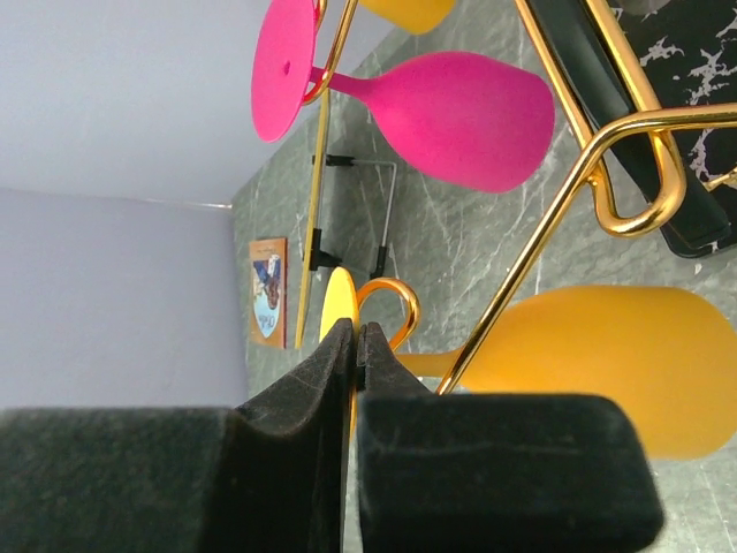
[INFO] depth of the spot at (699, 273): 323 millimetres
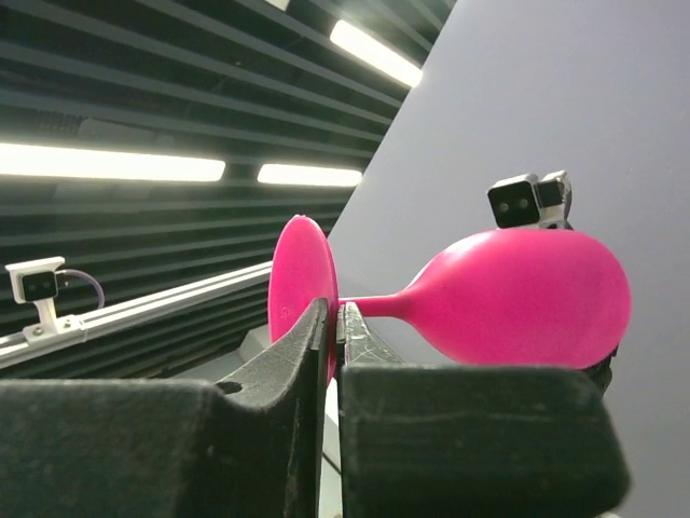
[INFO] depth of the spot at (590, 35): 646 millimetres
